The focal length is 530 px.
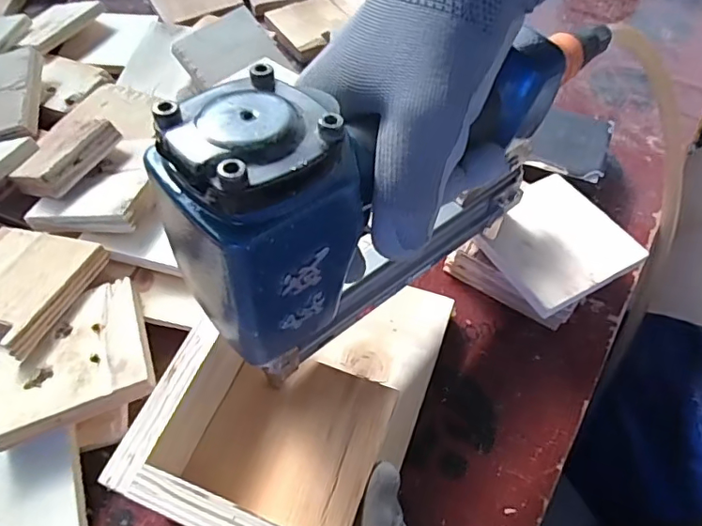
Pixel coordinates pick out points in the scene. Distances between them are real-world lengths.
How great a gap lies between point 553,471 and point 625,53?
45.0cm

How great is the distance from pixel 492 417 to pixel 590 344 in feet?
0.301

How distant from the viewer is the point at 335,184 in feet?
0.563

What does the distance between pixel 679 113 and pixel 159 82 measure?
493mm

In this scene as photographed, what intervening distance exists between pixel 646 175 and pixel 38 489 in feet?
1.650

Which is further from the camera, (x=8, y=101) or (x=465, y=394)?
(x=8, y=101)

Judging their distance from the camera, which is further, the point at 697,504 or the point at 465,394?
the point at 697,504

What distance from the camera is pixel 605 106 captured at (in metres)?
0.508

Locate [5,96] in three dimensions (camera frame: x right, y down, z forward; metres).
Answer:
(-0.300, -0.144, 0.456)

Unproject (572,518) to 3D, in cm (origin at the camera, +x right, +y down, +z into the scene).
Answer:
(21.3, 24.6, 50.5)

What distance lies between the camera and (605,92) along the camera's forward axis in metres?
0.519

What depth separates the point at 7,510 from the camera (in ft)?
0.954

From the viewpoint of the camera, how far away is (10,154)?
1.314ft

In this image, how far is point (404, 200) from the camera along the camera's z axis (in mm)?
203

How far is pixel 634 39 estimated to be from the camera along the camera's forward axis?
22.17 inches

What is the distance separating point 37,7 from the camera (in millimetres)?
613

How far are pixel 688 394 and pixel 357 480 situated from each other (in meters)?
0.336

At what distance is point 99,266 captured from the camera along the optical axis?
351 millimetres

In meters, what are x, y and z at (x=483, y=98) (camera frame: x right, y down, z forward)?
(0.050, -0.062, 0.198)

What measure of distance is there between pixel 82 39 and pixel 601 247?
0.548 m

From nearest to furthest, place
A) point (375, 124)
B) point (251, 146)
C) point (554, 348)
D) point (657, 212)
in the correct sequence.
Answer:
1. point (251, 146)
2. point (375, 124)
3. point (554, 348)
4. point (657, 212)

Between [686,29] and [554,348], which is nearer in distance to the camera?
[554,348]

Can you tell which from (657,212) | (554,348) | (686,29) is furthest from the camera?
(686,29)
